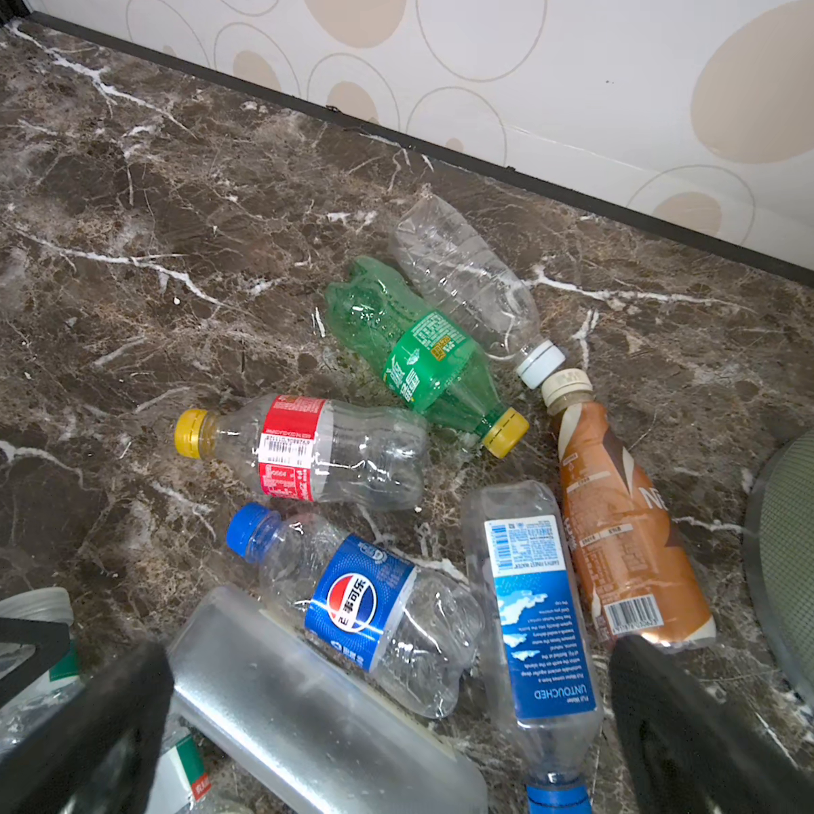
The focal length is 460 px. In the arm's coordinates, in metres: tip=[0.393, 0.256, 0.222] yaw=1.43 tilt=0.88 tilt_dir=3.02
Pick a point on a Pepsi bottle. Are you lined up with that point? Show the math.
Pepsi bottle: pixel (387, 612)
Where the gripper would land, going straight down: (391, 635)
Error right in the image ≈ -0.001 m
Error up in the image ≈ 0.010 m
Image right, in the arm's axes = (cos(yaw), sin(yaw)) = (cos(1.43), sin(1.43)) = (0.140, 0.990)
Image up, in the arm's axes = (-sin(yaw), cos(yaw)) = (-0.990, 0.140)
Move = error right × image right + error up × image up = -0.001 × (0.140, 0.990) + 0.010 × (-0.990, 0.140) = (-0.010, 0.000) m
New position = tip + move = (0.393, 0.256) + (-0.010, 0.000) = (0.383, 0.256) m
Distance to move = √((-0.010)² + 0.000²) = 0.010 m
Lined up (within 0.02 m)? 0.010 < 0.02, so yes
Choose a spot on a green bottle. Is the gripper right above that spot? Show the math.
Green bottle: pixel (428, 360)
Where the gripper would land, going straight down: (391, 635)
Error right in the image ≈ 0.025 m
Error up in the image ≈ 0.146 m
Image right, in the arm's axes = (cos(yaw), sin(yaw)) = (cos(1.43), sin(1.43)) = (0.140, 0.990)
Image up, in the arm's axes = (-sin(yaw), cos(yaw)) = (-0.990, 0.140)
Move = error right × image right + error up × image up = 0.025 × (0.140, 0.990) + 0.146 × (-0.990, 0.140) = (-0.141, 0.045) m
New position = tip + move = (0.393, 0.256) + (-0.141, 0.045) = (0.252, 0.301) m
Distance to move = √((-0.141)² + 0.045²) = 0.148 m
Lined up (within 0.02 m)? 0.148 ≥ 0.02, so no
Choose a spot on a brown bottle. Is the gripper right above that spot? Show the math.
Brown bottle: pixel (641, 595)
Where the gripper would land, going straight down: (391, 635)
Error right in the image ≈ 0.130 m
Error up in the image ≈ 0.016 m
Image right, in the arm's axes = (cos(yaw), sin(yaw)) = (cos(1.43), sin(1.43)) = (0.140, 0.990)
Image up, in the arm's axes = (-sin(yaw), cos(yaw)) = (-0.990, 0.140)
Move = error right × image right + error up × image up = 0.130 × (0.140, 0.990) + 0.016 × (-0.990, 0.140) = (0.002, 0.131) m
New position = tip + move = (0.393, 0.256) + (0.002, 0.131) = (0.395, 0.387) m
Distance to move = √(0.002² + 0.131²) = 0.131 m
Lined up (within 0.02 m)? 0.131 ≥ 0.02, so no
